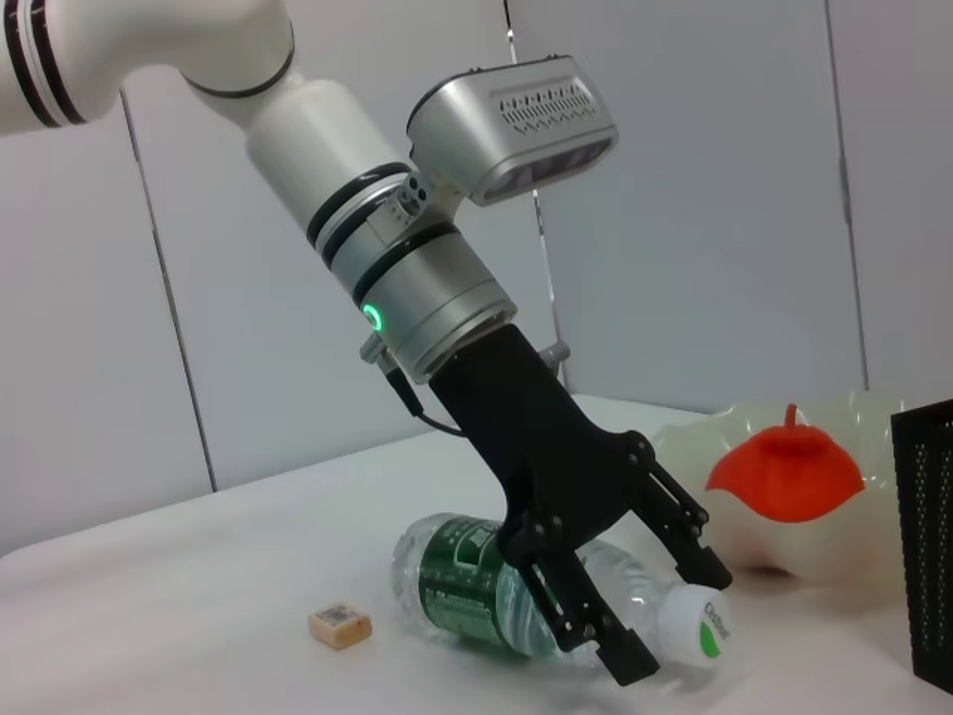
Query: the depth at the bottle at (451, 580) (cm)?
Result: The bottle at (451, 580) sits about 43.8 centimeters away.
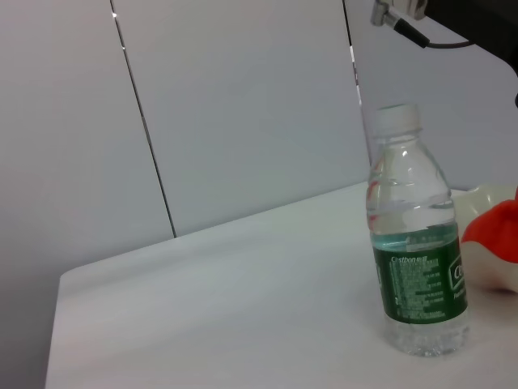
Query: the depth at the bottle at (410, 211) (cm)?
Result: The bottle at (410, 211) sits about 32.8 centimeters away.
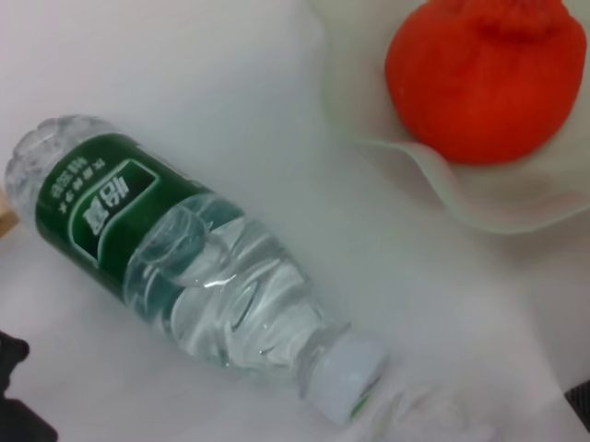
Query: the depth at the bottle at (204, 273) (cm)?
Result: The bottle at (204, 273) sits about 20.4 centimeters away.
